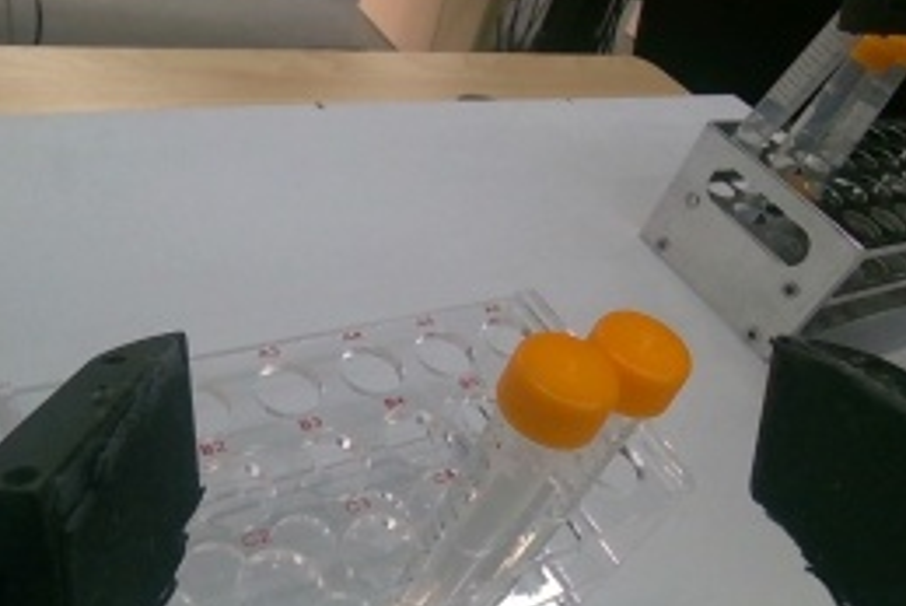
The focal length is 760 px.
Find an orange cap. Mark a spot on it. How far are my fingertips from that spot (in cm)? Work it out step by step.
Where the fingertips would meet: pixel (465, 381), depth ≈ 11.2 cm
Orange cap: pixel (554, 387), depth ≈ 13.4 cm
Ahead = object depth - fingertip depth = 13.4 - 11.2 = 2.2 cm
Right of the fingertips ≈ 1.8 cm
Down from the fingertips ≈ 0.1 cm
Distance = sqrt(ahead^2 + right^2 + down^2) = sqrt(2.2^2 + 1.8^2 + 0.1^2) = 2.8 cm
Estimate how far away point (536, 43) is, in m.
1.548
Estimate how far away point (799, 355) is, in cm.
9.3
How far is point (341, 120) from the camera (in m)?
0.422
